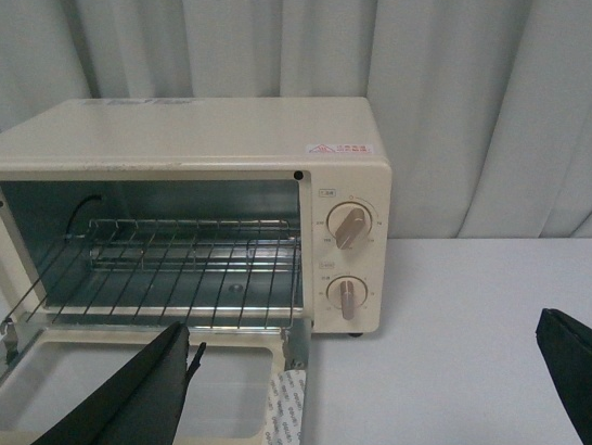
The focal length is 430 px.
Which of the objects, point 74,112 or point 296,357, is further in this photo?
point 74,112

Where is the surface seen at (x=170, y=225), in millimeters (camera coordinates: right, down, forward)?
(-158, 4, 551)

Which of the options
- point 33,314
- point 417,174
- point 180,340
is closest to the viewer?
point 180,340

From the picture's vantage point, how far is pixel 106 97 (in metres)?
0.534

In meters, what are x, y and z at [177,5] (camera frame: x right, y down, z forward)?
(-0.128, -0.233, 0.470)

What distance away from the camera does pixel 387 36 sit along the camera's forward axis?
1.494ft

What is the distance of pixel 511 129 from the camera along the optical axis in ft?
1.607

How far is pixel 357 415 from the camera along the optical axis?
370 millimetres

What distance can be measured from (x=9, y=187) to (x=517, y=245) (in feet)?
1.953

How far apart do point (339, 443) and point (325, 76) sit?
37.4 cm

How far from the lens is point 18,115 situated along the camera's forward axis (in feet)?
1.713

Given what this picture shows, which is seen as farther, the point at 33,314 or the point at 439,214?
the point at 439,214

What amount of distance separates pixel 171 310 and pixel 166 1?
325 mm

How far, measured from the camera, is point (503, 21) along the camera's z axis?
1.481ft

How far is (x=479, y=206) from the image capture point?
0.564m

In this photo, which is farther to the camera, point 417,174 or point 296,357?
point 417,174

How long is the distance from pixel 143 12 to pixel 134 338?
34.0 centimetres

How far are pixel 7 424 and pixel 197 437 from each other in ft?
0.546

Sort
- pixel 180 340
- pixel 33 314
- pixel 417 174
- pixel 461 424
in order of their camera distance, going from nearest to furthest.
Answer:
pixel 180 340 < pixel 461 424 < pixel 33 314 < pixel 417 174

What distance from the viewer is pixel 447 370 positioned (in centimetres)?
40.7

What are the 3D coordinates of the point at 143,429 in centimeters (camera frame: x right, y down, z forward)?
(-2.8, 3.8, 7.9)

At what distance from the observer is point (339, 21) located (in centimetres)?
46.0

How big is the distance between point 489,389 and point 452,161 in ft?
0.910
